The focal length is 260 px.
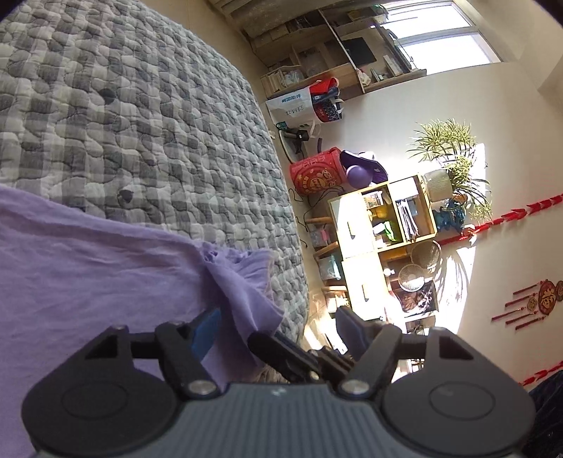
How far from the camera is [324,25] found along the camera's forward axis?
64.01 inches

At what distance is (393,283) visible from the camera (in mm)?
1666

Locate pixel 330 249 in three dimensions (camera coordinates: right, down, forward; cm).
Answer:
(33.3, 0.8, 166.3)

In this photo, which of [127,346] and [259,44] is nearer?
[127,346]

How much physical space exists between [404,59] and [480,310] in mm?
2063

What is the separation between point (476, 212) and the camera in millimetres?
1404

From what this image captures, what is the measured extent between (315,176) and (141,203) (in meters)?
1.594

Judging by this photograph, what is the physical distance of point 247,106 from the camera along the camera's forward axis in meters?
0.362

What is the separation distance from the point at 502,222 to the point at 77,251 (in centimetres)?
213.4

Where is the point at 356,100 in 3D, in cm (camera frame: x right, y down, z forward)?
(60.9, -114.2, 174.9)

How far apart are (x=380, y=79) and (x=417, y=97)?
13.24 inches

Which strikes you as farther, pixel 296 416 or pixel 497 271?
pixel 497 271

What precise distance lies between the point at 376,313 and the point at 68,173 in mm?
1668

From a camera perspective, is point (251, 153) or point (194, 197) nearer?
point (194, 197)

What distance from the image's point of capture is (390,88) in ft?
5.345

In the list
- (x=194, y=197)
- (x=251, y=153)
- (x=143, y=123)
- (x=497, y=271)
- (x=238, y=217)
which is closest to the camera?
(x=143, y=123)

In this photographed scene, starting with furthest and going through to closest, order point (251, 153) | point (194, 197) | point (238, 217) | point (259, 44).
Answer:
point (259, 44), point (251, 153), point (238, 217), point (194, 197)

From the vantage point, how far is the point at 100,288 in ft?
0.370

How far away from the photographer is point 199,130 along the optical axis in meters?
0.233

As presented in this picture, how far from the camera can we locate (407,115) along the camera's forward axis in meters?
1.547

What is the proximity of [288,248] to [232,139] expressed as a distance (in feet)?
0.524

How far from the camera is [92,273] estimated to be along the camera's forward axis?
11.1 cm

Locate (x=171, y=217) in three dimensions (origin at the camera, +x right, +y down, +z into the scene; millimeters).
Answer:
(-76, -22, 177)
